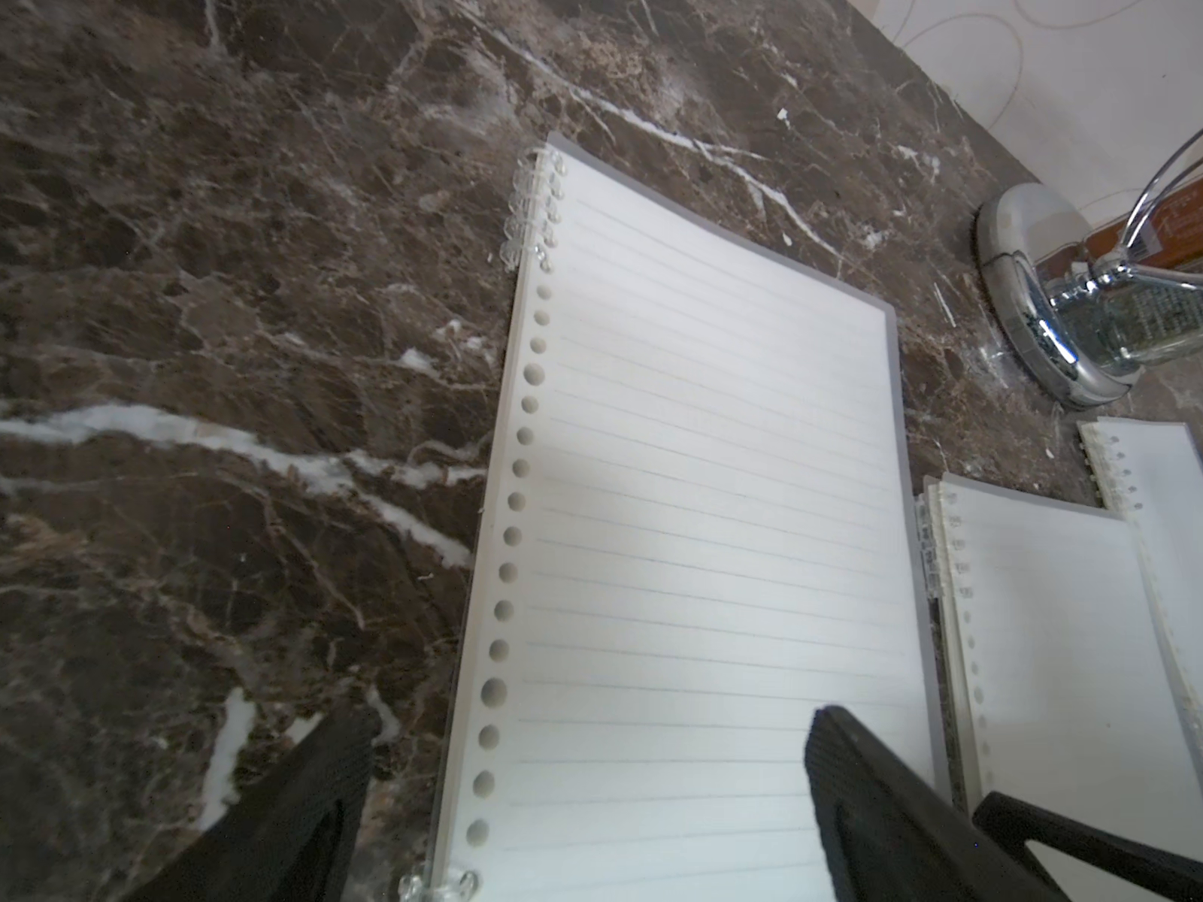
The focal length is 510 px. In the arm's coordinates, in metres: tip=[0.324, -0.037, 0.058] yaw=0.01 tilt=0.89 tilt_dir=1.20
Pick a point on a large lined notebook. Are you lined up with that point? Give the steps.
Large lined notebook: pixel (697, 483)
Where the gripper would land if lowered straight down: (512, 706)
Gap right in the picture: about 0.066 m
Gap up in the picture: about 0.065 m
Picture right, in the arm's axes = (cos(yaw), sin(yaw)) = (cos(0.01), sin(0.01)) = (1.000, 0.010)
Picture up, in the arm's axes = (-sin(yaw), cos(yaw)) = (-0.010, 1.000)
Move = gap right * picture right + gap up * picture up = 0.066 * (1.000, 0.010) + 0.065 * (-0.010, 1.000) = (0.065, 0.066) m
Target = tip + move = (0.324, -0.037) + (0.065, 0.066) = (0.389, 0.029) m
Distance to move = sqrt(0.065^2 + 0.066^2) = 0.093 m
Lined up (within 0.02 m)? 0.093 >= 0.02, so no
